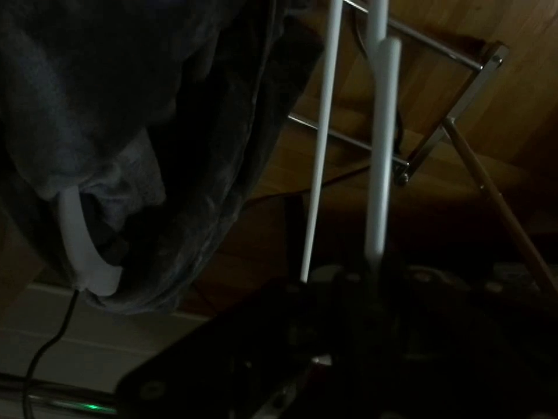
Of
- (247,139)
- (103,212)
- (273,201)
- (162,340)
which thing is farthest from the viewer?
(162,340)

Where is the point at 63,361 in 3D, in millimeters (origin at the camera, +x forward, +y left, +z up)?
(1222, 616, -434)

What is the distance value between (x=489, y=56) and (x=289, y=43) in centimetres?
39.4

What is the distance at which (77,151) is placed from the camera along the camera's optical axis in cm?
23.9

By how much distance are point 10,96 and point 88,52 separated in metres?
0.047

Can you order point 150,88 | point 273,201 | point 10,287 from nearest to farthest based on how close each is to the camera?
point 150,88 → point 10,287 → point 273,201

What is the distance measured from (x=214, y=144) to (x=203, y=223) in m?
0.114

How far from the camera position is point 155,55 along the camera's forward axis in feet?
0.888

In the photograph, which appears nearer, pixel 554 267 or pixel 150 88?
pixel 150 88

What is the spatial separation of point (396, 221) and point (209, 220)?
89.4cm

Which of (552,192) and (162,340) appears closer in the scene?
(552,192)

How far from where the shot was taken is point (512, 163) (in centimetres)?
111.8

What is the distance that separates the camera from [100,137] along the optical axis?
0.811 feet

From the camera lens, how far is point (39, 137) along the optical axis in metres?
0.232

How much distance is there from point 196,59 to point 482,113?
0.757 m

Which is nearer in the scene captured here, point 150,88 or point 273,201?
point 150,88

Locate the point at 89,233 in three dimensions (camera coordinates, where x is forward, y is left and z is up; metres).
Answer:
(0.300, 0.133, -0.017)

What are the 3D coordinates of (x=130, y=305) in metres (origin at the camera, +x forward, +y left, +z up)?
(0.334, 0.116, -0.075)

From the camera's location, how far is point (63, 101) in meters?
0.228

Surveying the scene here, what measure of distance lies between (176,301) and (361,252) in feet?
1.078

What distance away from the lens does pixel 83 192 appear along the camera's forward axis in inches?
11.38

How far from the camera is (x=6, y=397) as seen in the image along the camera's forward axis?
0.714ft

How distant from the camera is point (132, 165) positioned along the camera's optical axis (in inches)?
13.09
